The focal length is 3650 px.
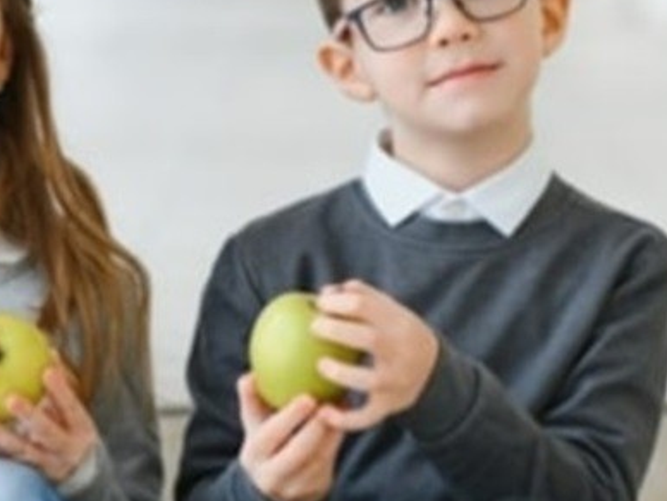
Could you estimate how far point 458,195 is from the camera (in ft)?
10.1

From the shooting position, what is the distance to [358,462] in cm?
304

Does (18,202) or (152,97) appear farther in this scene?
(152,97)

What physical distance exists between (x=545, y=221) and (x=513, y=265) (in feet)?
0.16

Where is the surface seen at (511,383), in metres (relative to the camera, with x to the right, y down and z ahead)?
(0.15, 0.11, 3.06)

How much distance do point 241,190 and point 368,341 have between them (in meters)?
4.50

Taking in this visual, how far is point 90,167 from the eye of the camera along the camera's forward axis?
7.73m

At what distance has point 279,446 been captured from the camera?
9.29 ft

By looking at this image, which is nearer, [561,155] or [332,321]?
[332,321]

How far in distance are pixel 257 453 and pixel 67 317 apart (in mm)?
328

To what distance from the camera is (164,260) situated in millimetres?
5944

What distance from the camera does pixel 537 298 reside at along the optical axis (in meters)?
3.06

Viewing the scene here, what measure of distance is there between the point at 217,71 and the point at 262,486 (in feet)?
28.0

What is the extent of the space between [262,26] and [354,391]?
11.5 metres

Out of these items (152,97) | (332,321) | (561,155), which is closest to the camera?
(332,321)

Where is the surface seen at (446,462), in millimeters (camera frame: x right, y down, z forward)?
(88, 165, 2858)

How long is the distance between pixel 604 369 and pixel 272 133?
5747mm

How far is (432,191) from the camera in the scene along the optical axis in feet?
10.1

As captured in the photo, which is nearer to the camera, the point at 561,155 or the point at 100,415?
the point at 100,415

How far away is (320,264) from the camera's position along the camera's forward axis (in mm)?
3096

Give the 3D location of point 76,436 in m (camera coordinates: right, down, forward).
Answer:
(-0.21, 0.15, 2.95)

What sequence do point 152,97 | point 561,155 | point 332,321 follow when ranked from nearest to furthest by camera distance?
point 332,321 → point 561,155 → point 152,97

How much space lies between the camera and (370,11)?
3.00m
